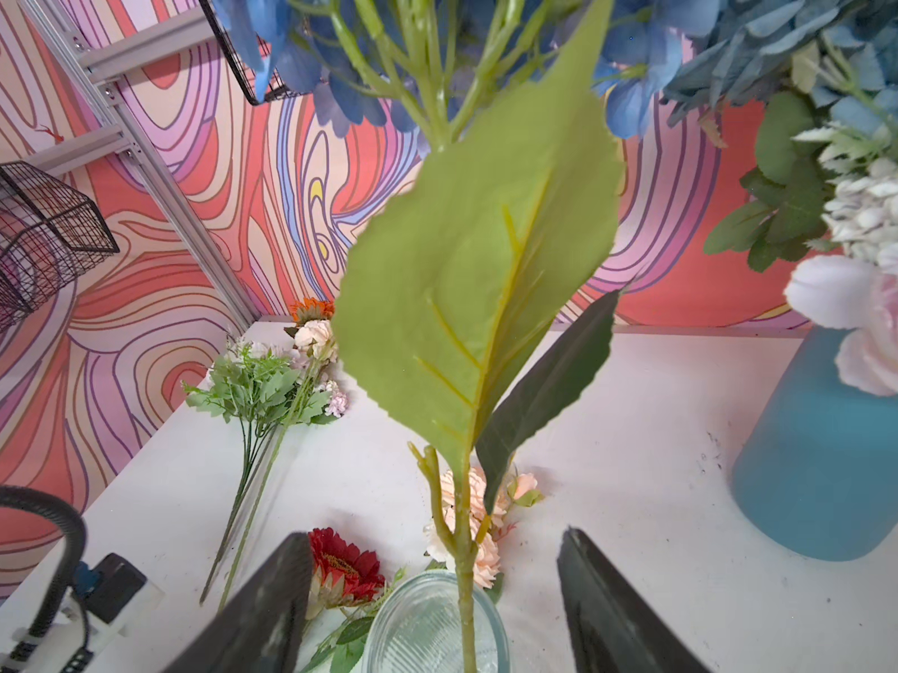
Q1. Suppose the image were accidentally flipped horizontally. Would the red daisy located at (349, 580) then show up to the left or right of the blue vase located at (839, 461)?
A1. Right.

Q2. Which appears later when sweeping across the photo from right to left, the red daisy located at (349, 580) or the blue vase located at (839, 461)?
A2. The red daisy.

